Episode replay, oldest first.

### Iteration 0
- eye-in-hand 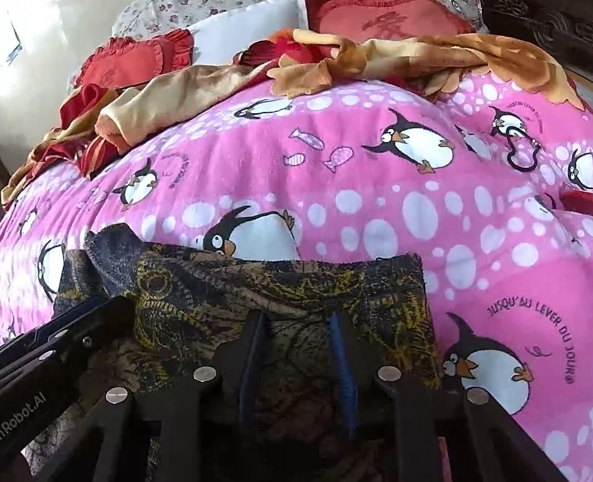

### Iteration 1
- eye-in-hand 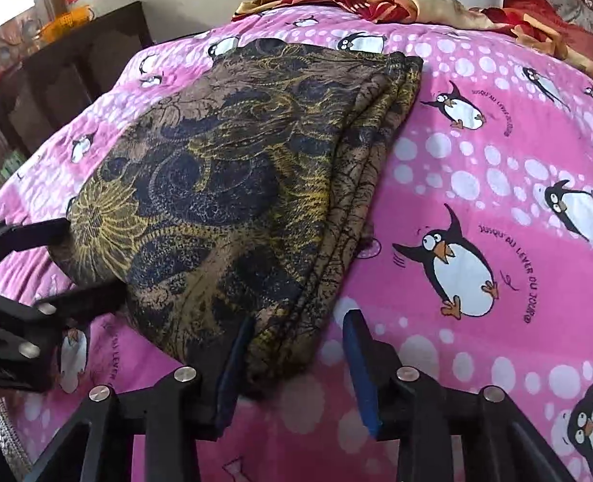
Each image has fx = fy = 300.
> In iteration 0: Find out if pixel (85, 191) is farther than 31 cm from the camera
no
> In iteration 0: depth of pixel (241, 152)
18.0 cm
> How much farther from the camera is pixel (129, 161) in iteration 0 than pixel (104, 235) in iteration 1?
8.6 cm
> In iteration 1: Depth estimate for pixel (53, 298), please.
9.8 cm
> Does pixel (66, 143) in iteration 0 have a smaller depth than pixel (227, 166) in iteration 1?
no
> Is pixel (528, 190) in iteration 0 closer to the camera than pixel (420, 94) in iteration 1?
yes
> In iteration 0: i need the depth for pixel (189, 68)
29.6 cm
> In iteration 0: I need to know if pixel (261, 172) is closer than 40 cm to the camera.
yes
